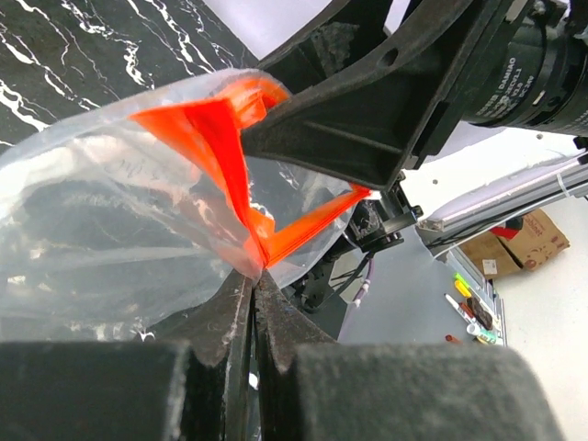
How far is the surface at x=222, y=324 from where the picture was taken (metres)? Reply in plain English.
The z-distance from the camera to the surface at x=222, y=324 is 0.087m.
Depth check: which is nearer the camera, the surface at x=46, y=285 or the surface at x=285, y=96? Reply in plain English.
Of the surface at x=46, y=285 and the surface at x=285, y=96, the one in front from the camera's view is the surface at x=285, y=96.
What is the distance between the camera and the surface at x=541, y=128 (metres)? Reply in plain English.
Looking through the camera, the surface at x=541, y=128 is about 0.225m away.
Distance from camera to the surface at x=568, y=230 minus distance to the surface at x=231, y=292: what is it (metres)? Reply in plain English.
Compared with the surface at x=231, y=292, the surface at x=568, y=230 is farther from the lens by 2.881m.
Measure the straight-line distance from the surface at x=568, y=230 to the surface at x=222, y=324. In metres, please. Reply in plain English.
The 3D distance between the surface at x=568, y=230 and the surface at x=222, y=324 comes to 3.505m.
